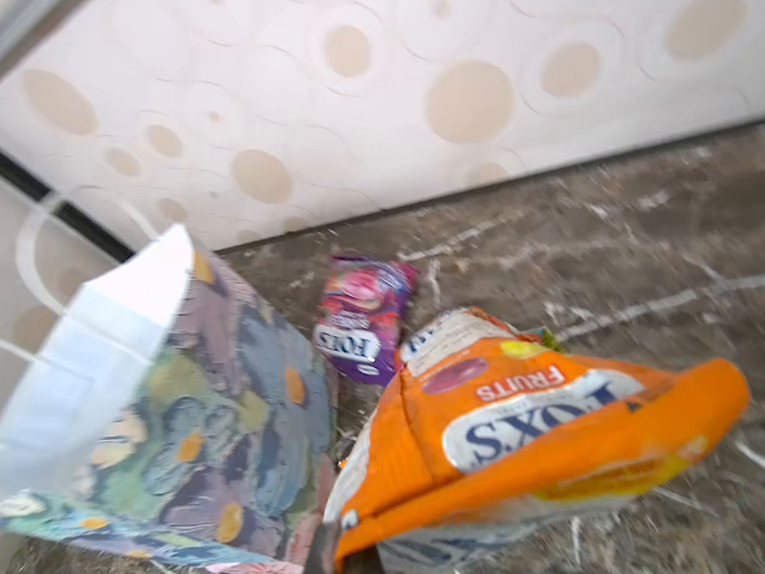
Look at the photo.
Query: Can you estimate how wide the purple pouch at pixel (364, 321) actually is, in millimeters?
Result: Around 107 mm
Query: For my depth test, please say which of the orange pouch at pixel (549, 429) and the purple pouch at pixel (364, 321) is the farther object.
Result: The purple pouch
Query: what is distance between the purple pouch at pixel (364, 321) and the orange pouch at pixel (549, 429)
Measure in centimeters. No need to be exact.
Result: Around 41 cm
